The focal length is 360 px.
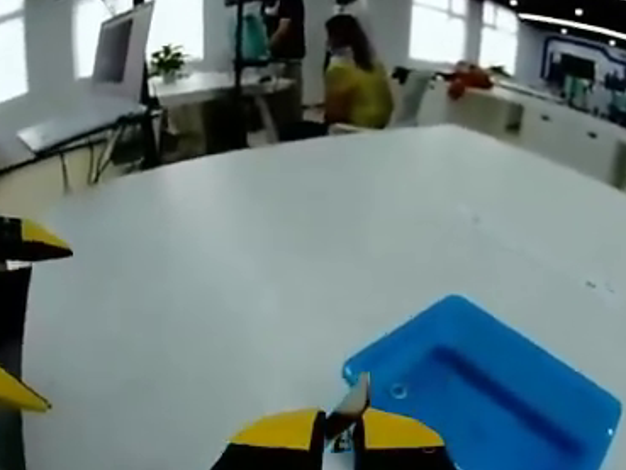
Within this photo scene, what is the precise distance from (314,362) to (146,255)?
0.250m

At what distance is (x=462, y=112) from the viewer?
106.16 inches

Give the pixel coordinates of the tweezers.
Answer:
(352,401)

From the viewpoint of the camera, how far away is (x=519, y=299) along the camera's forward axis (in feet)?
1.098

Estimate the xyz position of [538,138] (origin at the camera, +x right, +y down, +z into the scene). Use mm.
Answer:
(1593, -693, 2124)

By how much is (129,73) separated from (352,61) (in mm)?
1293

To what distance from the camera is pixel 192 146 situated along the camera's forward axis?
2.784 meters

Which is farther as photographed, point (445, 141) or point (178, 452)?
point (445, 141)

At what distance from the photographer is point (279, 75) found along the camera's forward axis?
7.410ft

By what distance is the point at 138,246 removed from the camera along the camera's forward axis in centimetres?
41.6

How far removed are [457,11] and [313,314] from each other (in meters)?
5.872

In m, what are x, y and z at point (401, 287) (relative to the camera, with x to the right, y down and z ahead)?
(0.090, 0.054, 0.357)

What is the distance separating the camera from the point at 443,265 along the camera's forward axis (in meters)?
0.390

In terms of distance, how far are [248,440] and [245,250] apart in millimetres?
345

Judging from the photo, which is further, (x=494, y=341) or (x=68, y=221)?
(x=68, y=221)

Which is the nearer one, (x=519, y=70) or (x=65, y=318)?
(x=65, y=318)

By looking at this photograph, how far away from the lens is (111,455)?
0.184 metres

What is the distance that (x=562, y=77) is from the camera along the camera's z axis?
3.819m
